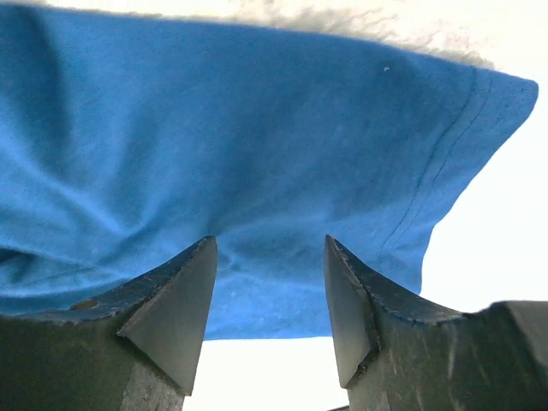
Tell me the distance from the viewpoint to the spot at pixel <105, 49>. 106 millimeters
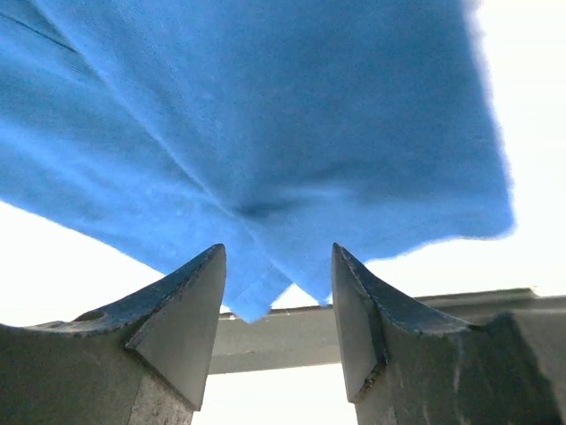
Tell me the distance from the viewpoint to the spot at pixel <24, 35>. 116 millimeters
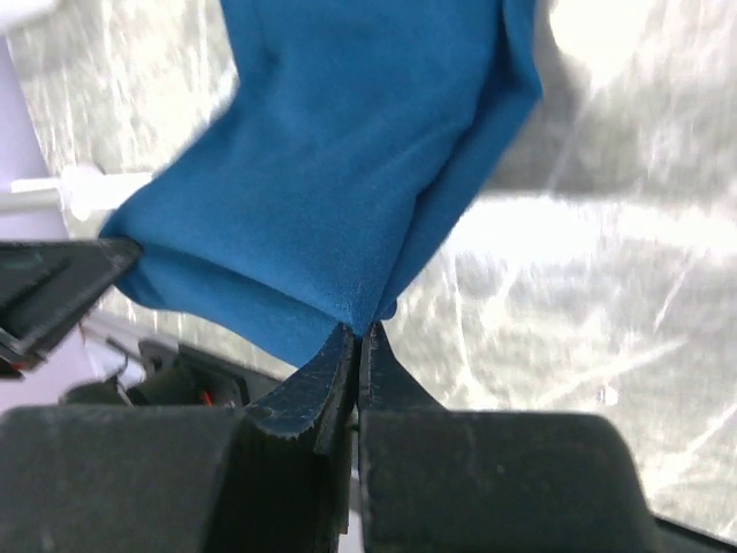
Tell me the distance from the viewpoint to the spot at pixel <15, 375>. 239 millimeters
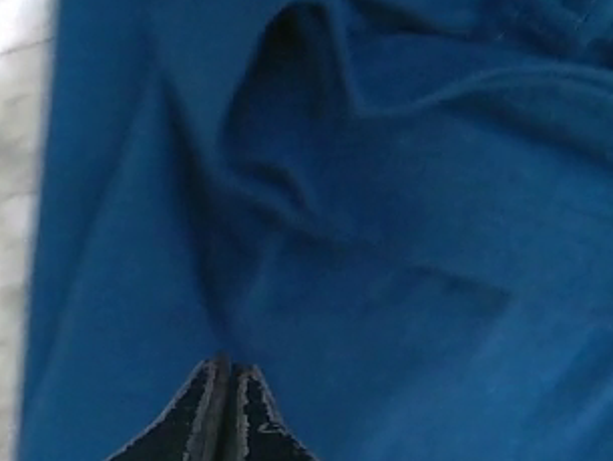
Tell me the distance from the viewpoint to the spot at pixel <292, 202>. 153 millimeters
